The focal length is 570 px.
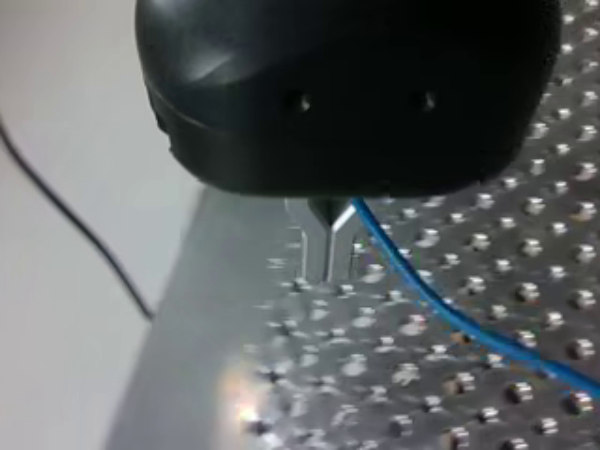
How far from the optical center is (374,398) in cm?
22.0

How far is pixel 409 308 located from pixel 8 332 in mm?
186

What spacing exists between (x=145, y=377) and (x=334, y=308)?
8.7 cm

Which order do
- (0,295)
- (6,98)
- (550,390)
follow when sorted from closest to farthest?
(550,390), (0,295), (6,98)

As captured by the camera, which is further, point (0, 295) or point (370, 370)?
point (0, 295)

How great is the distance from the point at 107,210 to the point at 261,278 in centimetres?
9.4

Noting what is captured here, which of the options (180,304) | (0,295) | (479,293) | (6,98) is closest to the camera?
(479,293)

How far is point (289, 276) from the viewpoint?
0.252m

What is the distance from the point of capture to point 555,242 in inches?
9.40

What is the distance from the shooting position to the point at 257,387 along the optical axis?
0.756 feet

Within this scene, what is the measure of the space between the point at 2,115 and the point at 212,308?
197 millimetres

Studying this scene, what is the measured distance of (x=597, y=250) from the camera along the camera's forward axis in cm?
23.4

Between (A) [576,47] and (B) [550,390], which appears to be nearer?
(B) [550,390]

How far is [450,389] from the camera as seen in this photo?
0.217 metres

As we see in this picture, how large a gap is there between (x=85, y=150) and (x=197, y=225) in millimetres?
90

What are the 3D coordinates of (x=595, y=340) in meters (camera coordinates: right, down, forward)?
(0.111, 0.044, 0.217)

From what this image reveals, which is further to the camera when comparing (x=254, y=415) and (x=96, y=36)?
(x=96, y=36)

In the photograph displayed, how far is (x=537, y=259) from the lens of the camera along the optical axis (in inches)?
9.33

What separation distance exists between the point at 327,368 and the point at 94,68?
0.236 meters

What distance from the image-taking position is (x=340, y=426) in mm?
217

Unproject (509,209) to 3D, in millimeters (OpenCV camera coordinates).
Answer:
(90, -7, 250)

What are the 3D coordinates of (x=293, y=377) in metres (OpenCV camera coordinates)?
(-0.003, 0.062, 0.230)

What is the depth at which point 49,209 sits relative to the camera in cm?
29.9
